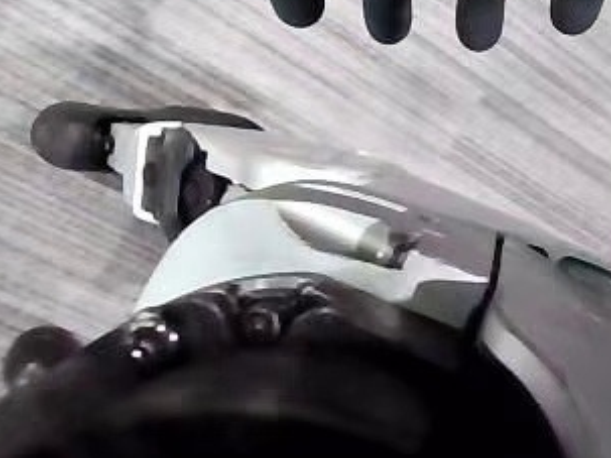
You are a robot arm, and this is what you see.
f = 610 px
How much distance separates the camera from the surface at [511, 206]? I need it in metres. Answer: 0.642
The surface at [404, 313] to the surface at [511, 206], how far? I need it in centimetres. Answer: 57.7
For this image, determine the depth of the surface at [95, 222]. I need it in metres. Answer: 0.605
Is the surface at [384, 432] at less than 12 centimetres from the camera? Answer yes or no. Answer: Yes
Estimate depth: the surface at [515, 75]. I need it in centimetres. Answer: 62.5
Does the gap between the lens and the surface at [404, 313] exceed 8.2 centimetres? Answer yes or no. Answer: Yes
